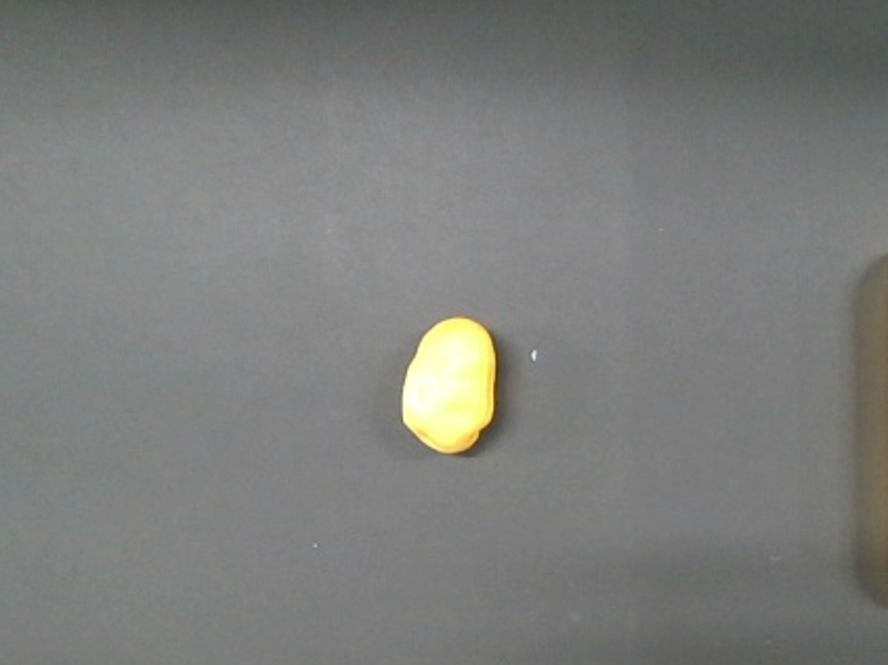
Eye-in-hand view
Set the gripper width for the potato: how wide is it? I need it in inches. Approximately 2.6 inches.
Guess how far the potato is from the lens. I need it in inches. Its depth is about 21.3 inches.
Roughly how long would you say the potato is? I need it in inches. 3.6 inches.
